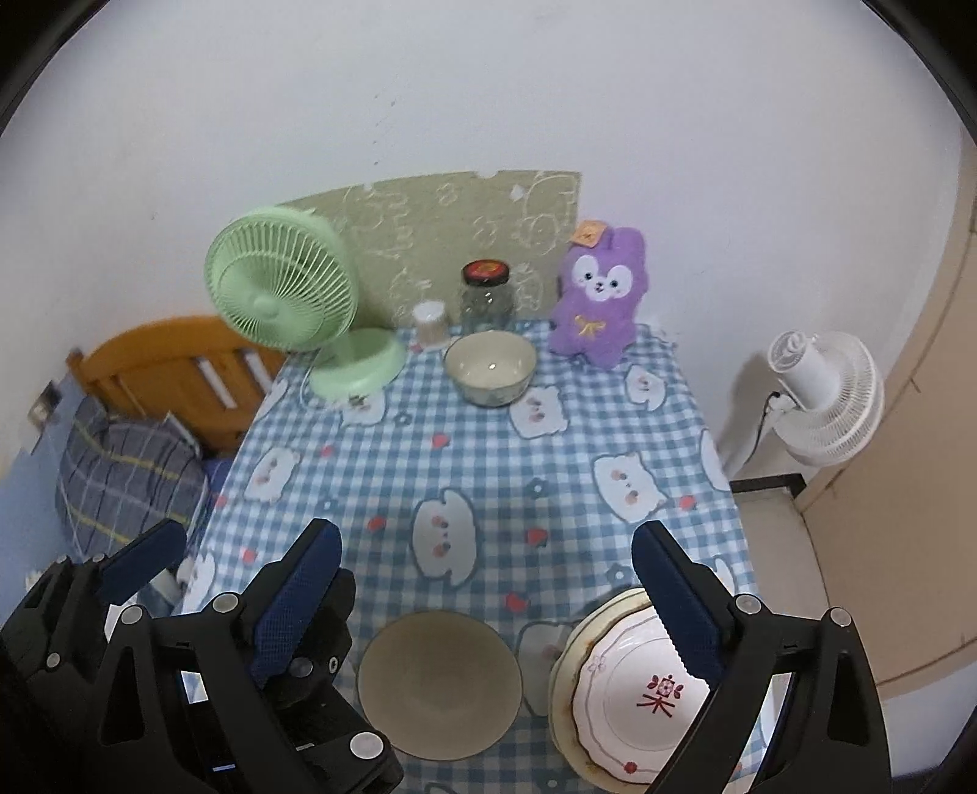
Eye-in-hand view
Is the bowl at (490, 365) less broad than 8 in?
Yes
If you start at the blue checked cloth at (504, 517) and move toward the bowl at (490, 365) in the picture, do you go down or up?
Up
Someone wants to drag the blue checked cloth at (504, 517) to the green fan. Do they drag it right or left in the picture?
Left
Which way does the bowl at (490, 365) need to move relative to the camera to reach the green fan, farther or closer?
Closer
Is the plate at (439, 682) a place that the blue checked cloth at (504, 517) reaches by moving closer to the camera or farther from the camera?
Closer
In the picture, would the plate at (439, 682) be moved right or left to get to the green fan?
Left
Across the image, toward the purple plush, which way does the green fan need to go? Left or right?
Right
